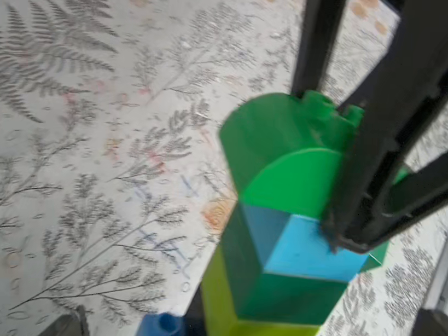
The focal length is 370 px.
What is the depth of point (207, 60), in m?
0.370
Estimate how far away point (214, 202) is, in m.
0.300
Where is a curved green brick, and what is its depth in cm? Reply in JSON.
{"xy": [283, 137], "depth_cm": 9.1}
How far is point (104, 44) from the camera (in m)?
0.333
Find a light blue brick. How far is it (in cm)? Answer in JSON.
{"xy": [290, 242], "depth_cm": 9.8}
